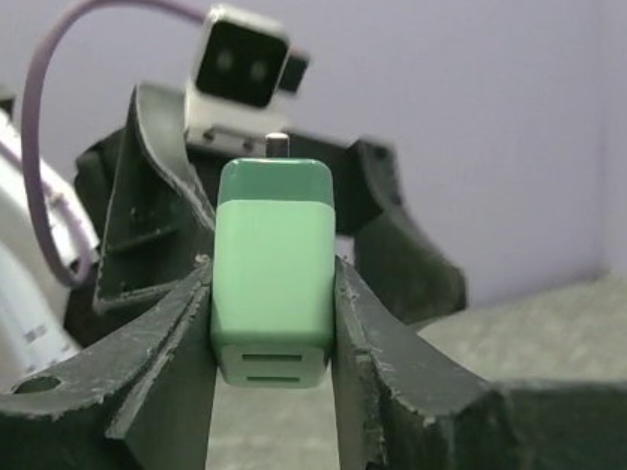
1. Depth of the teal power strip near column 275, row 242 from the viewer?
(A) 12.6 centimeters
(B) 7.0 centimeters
A
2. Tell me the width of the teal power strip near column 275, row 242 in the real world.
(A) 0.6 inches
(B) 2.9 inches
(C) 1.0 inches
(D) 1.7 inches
C
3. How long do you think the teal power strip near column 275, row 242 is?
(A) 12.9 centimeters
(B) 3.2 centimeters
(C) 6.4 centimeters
C
